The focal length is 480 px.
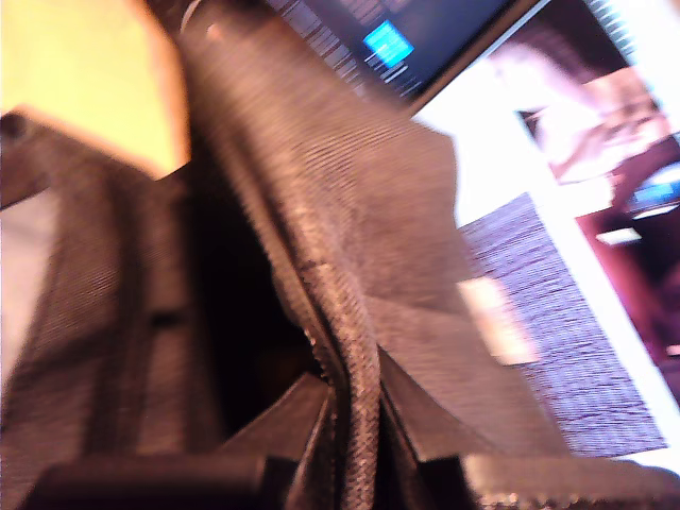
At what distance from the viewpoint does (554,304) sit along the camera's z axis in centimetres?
48.7

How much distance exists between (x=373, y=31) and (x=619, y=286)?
383 millimetres

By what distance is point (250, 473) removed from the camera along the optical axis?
55 mm

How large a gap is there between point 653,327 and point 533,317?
109mm

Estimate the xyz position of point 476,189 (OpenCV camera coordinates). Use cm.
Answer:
(14.4, -7.6, 53.4)

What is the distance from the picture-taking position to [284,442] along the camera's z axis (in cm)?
8.1

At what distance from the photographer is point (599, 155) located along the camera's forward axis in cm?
44.1

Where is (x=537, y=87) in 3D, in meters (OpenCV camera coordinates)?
(0.186, -0.167, 0.474)

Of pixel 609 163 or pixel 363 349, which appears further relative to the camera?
pixel 609 163

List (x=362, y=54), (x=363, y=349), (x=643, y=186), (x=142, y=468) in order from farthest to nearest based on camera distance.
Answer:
1. (x=362, y=54)
2. (x=643, y=186)
3. (x=363, y=349)
4. (x=142, y=468)

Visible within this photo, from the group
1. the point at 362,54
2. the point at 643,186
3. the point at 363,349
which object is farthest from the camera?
the point at 362,54

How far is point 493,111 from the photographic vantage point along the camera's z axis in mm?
509

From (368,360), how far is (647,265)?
41.5 centimetres

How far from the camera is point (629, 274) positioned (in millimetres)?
435

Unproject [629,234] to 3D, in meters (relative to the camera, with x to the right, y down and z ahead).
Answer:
(0.252, -0.021, 0.431)

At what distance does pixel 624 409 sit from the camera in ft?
1.475

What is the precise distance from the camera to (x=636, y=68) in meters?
0.414

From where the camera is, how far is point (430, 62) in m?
0.553

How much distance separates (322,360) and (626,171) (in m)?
0.424

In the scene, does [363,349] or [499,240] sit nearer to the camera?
[363,349]

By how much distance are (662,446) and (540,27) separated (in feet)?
1.328

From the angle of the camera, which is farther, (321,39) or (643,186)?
(321,39)
